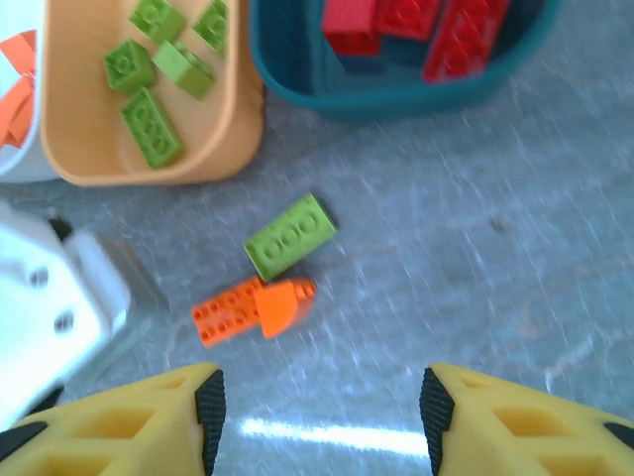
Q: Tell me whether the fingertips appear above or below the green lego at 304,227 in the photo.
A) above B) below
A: B)
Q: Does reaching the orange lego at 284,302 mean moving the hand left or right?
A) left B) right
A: A)
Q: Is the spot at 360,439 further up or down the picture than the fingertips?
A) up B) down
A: B)
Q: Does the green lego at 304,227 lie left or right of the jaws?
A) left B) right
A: A)
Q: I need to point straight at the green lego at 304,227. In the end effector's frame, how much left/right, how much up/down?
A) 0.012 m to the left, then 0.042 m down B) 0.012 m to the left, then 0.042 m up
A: A)
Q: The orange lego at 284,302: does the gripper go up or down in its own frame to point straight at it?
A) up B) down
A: B)
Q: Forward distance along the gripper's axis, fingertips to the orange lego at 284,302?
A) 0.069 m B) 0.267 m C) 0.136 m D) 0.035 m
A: C)
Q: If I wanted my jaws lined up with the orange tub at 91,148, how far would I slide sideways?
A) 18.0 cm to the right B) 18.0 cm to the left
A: B)
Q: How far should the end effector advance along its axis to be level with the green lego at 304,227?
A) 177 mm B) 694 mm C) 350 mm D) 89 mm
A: A)
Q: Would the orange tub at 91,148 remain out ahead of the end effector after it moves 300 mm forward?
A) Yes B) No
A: B)
